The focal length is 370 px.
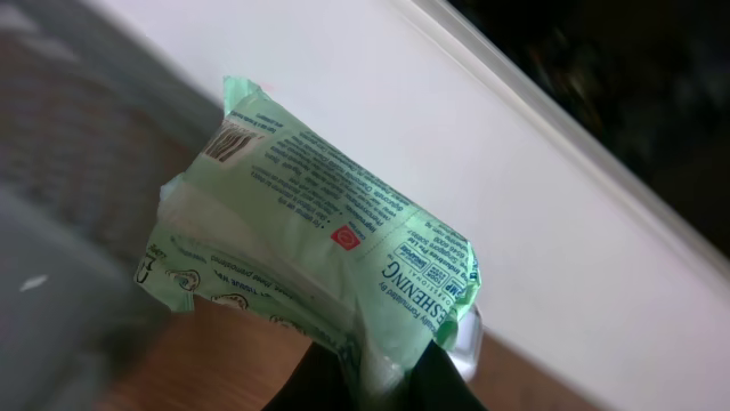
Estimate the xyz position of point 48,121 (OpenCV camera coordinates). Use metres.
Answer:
(-0.396, -0.104, 0.453)

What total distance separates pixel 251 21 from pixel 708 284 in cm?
74.4

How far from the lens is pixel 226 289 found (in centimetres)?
8.8

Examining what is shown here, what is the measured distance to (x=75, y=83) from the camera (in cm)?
49.4

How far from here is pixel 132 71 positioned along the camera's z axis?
0.523 metres

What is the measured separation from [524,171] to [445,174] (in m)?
0.102

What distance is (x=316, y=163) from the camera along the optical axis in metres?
0.100

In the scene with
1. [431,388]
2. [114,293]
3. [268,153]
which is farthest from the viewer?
[114,293]

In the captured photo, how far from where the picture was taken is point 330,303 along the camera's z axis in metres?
0.080

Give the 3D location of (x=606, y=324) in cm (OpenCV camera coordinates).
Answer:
(42.5, 21.2, 65.6)

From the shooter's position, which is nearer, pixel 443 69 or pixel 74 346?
pixel 74 346

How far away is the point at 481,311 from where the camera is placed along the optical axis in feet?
2.300

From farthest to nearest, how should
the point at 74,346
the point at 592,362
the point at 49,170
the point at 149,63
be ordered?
the point at 592,362 → the point at 149,63 → the point at 49,170 → the point at 74,346

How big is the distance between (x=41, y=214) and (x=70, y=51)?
268 millimetres

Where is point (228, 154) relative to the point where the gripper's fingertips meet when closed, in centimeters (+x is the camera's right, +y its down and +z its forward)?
(-3.7, -4.8, 0.5)

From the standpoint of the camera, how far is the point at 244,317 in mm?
487

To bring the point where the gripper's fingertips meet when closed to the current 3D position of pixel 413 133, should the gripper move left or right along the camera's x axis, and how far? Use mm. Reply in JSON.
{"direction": "right", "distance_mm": 60}

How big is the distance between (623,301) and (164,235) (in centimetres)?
71.8

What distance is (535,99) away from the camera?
1.482 ft

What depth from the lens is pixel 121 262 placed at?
404 mm

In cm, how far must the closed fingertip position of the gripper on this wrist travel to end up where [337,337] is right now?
1.7

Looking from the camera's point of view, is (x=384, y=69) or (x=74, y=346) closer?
(x=74, y=346)

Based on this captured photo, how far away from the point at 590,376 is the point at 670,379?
0.139 meters

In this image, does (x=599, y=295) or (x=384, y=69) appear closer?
(x=384, y=69)

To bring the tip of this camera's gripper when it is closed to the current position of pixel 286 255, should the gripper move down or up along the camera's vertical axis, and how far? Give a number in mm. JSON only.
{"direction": "up", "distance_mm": 23}

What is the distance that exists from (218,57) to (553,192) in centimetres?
47.7

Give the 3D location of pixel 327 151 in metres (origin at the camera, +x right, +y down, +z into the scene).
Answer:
(-0.011, -0.015, 0.104)
